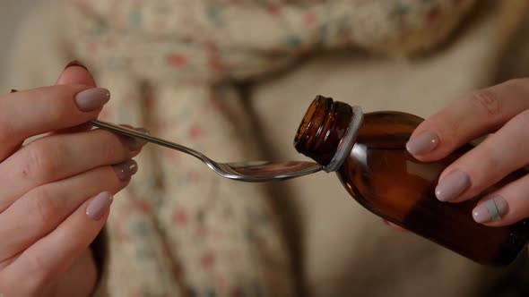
gripper aperture needed for the bottle neck @ <328, 131>, in centimeters? Leave out the unit.
2.7

